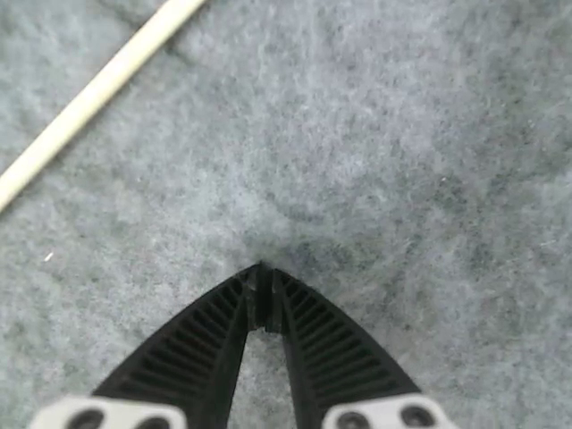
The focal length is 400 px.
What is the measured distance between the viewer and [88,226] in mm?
113

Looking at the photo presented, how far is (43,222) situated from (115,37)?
5.3 cm

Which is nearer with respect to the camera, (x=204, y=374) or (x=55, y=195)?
(x=204, y=374)

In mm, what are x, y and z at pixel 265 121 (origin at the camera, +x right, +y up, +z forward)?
(-8, 25, 110)

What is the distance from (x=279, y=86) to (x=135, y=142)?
1.63 inches

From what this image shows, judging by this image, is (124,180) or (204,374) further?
(124,180)

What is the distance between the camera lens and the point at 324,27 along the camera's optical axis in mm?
107

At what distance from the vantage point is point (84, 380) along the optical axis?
4.82 inches

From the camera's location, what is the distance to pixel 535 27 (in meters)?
0.110

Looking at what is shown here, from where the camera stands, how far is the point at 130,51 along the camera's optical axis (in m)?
0.099

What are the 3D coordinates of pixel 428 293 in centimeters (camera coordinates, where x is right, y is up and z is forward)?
(4.1, -2.4, 12.2)

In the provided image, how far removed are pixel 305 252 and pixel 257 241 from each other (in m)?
0.014

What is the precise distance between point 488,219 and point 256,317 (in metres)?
0.073

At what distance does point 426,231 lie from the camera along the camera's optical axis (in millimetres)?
119

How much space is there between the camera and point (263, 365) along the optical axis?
12.2 cm

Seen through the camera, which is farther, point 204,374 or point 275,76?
point 275,76

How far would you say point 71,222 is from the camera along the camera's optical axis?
0.112 meters

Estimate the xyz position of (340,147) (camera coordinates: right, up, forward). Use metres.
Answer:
(0.013, 0.019, 0.113)

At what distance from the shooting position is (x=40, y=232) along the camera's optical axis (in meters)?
0.112

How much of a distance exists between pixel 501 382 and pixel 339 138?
0.310 feet

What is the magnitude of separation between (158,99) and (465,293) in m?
0.105
